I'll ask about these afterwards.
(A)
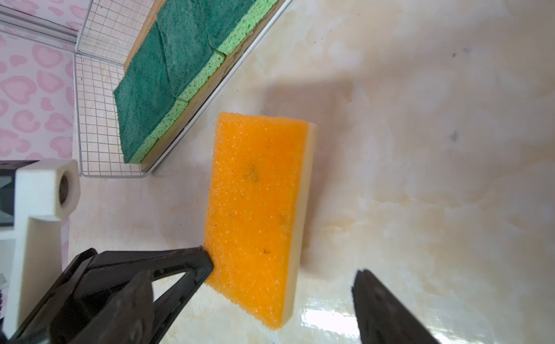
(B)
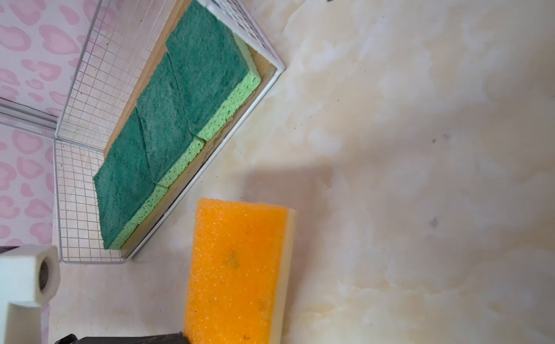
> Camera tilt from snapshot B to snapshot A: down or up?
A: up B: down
B
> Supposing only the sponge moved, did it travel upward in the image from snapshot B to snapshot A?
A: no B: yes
B
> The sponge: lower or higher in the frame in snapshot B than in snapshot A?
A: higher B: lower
B
